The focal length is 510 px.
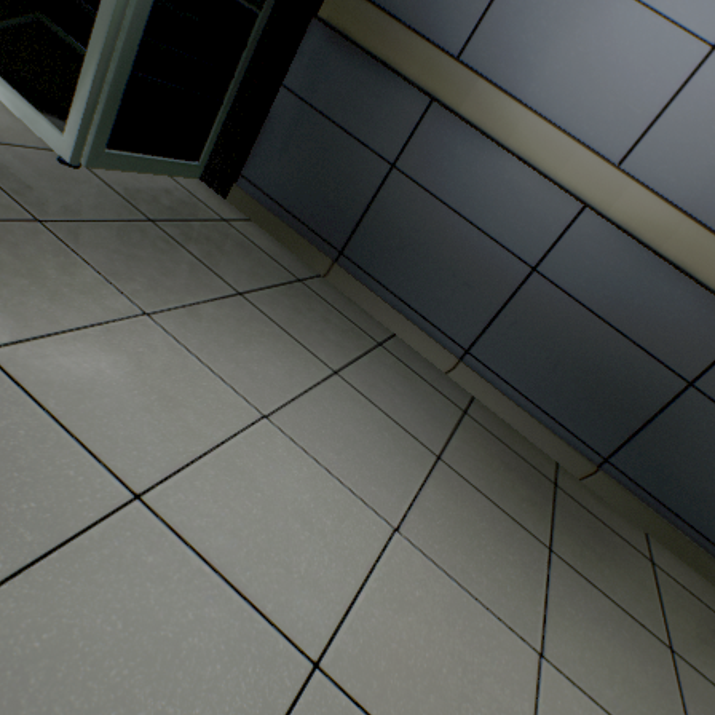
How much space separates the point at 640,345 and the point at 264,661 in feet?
6.55

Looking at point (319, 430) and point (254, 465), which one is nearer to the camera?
point (254, 465)

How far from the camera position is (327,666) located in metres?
1.00

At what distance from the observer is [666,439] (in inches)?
89.4

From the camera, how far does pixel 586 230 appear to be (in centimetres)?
220

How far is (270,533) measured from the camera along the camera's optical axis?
1182 mm

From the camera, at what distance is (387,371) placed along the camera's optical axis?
2.22m

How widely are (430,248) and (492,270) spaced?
313 mm

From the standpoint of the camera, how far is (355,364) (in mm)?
2102

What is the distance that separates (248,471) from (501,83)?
6.28 feet

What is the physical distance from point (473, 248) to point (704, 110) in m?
0.97

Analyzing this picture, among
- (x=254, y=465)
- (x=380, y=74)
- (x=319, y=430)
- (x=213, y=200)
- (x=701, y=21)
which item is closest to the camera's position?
(x=254, y=465)

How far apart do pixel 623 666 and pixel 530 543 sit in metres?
0.42

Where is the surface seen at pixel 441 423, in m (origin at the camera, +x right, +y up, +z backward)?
(0.35, -0.28, -2.11)

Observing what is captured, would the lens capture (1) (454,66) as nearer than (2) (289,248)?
Yes

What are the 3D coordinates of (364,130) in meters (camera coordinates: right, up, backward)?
(0.03, 1.07, -2.45)

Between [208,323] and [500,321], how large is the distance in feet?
4.48

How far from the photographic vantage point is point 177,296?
178cm

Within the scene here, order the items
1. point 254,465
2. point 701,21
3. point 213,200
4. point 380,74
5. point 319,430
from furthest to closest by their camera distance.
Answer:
1. point 213,200
2. point 380,74
3. point 701,21
4. point 319,430
5. point 254,465

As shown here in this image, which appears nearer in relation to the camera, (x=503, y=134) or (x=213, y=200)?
(x=503, y=134)

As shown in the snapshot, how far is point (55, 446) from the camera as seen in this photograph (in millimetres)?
1055

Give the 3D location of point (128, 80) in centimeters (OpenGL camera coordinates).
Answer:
(-94, 113, -211)

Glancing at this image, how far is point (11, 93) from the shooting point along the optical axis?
216 centimetres
